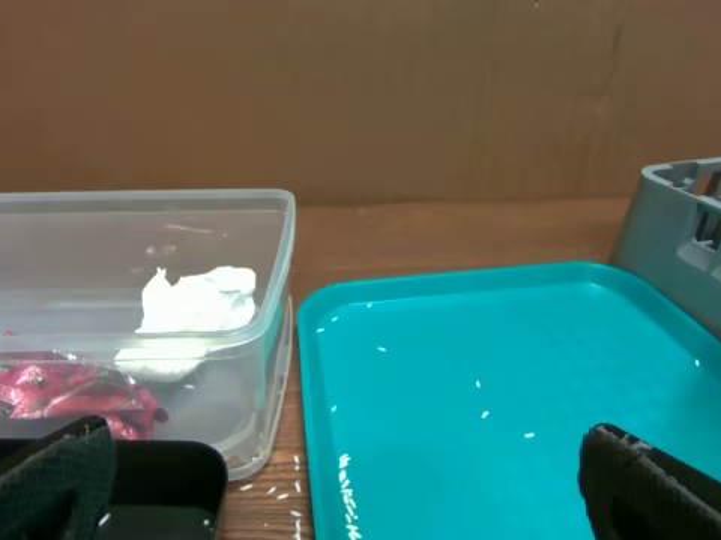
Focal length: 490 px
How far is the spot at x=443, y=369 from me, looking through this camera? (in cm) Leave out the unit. 35
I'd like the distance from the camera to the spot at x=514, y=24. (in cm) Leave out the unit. 52
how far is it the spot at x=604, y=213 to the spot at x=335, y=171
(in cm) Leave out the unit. 33
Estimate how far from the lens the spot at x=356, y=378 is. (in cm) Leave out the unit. 34
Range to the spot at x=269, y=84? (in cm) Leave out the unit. 55
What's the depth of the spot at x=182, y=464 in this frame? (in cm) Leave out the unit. 24
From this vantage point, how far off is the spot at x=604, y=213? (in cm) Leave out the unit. 59
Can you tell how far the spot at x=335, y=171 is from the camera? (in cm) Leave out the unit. 60
